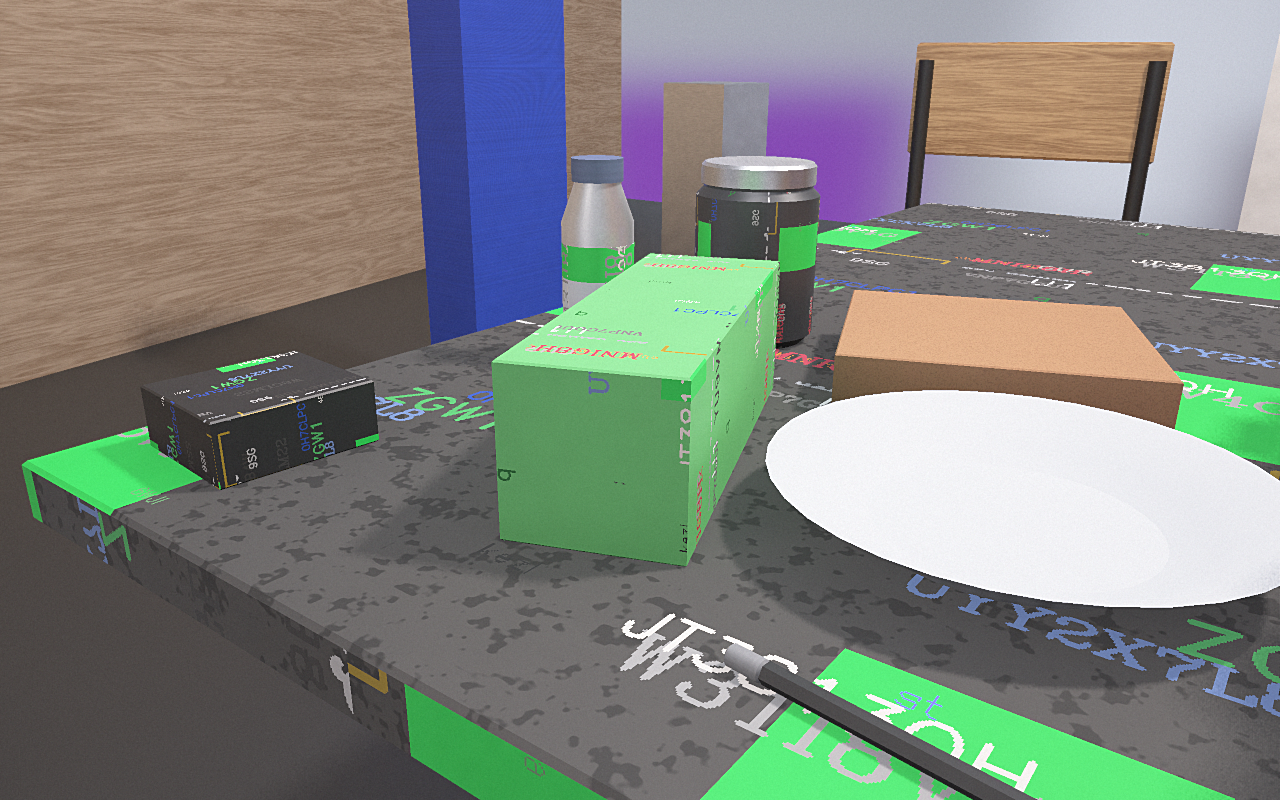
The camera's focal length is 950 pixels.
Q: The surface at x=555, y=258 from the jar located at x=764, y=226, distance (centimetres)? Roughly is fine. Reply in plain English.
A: 146 centimeters or so.
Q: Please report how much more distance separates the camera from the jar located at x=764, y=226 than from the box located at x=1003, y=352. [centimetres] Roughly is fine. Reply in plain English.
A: The jar located at x=764, y=226 is farther by 8 centimeters.
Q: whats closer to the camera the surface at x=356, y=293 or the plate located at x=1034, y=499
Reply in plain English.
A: The plate located at x=1034, y=499 is nearer the lens.
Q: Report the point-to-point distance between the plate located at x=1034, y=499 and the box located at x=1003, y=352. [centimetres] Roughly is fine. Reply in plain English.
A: Looks like 13 centimeters.
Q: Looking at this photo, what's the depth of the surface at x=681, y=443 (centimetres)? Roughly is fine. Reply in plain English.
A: The depth is 33 centimeters.
